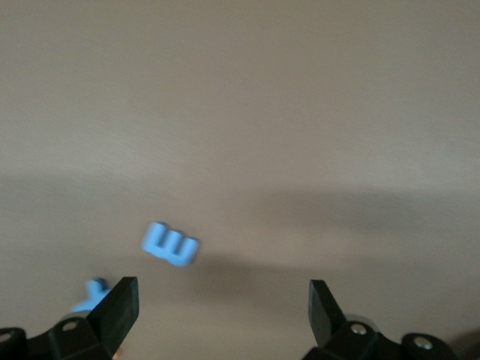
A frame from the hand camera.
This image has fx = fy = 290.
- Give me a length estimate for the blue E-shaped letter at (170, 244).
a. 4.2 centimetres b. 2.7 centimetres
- a.
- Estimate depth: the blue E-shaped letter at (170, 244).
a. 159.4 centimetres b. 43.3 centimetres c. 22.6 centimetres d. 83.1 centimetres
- c.
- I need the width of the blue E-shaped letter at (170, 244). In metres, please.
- 0.024 metres
